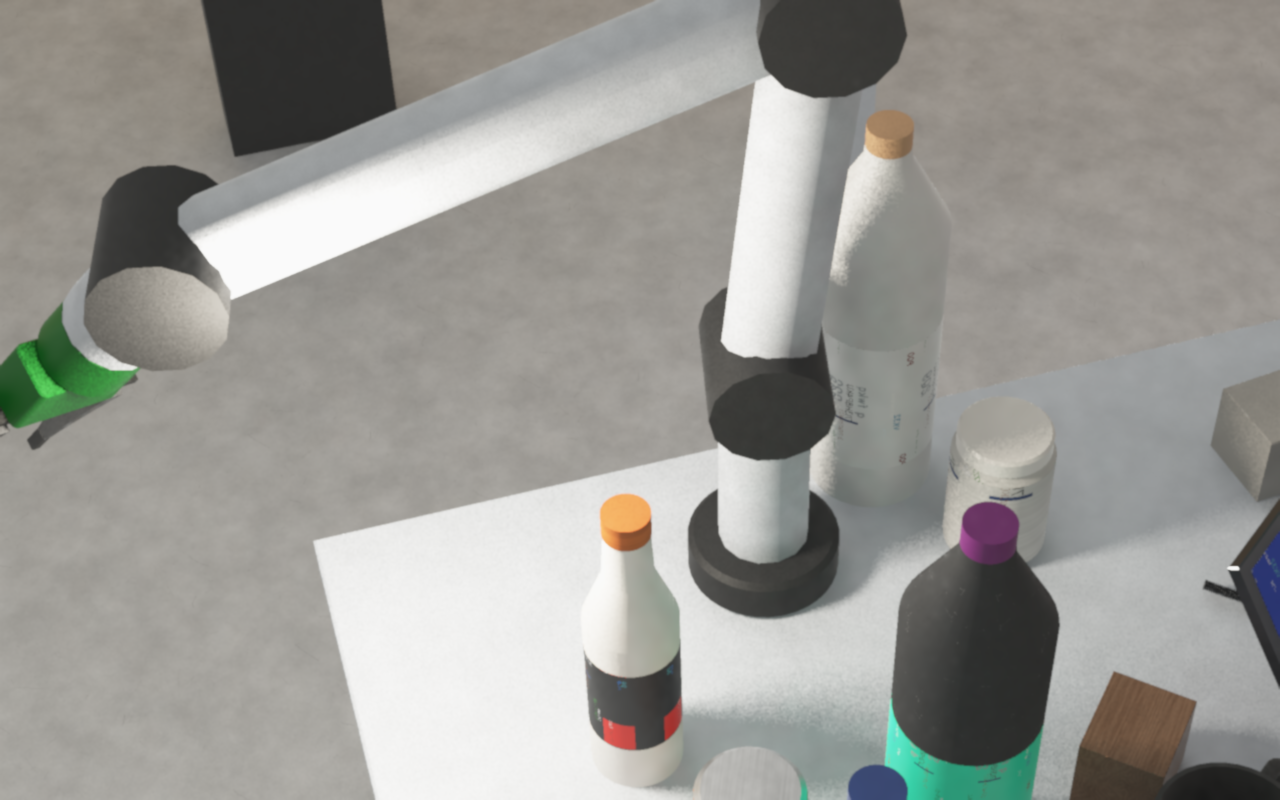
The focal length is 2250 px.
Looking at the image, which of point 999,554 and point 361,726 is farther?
point 361,726

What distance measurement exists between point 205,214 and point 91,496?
5.275 ft

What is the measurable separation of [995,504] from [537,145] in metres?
0.313

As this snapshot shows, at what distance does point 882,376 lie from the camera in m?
1.506

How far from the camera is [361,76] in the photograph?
318.4 centimetres

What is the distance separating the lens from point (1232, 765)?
1.329 meters

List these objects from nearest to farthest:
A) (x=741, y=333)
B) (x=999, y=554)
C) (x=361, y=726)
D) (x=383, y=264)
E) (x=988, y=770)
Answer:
1. (x=999, y=554)
2. (x=988, y=770)
3. (x=741, y=333)
4. (x=361, y=726)
5. (x=383, y=264)

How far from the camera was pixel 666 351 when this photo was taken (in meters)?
2.919

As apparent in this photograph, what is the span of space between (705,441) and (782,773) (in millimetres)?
1518

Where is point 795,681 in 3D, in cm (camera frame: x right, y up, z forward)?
(10.3, -18.7, 149.4)

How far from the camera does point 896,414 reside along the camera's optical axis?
1.535m

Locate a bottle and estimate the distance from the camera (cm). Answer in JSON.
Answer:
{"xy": [972, 668], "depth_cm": 119.9}

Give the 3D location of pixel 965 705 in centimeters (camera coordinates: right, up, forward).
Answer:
(17.6, -16.6, 121.8)

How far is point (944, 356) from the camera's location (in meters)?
2.898

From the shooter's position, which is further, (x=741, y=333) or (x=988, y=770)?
(x=741, y=333)

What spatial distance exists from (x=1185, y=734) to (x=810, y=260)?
38.2cm

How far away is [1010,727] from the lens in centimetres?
123.5

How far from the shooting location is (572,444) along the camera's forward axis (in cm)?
280.8

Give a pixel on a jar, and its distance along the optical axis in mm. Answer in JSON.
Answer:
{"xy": [1002, 467], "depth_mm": 1480}
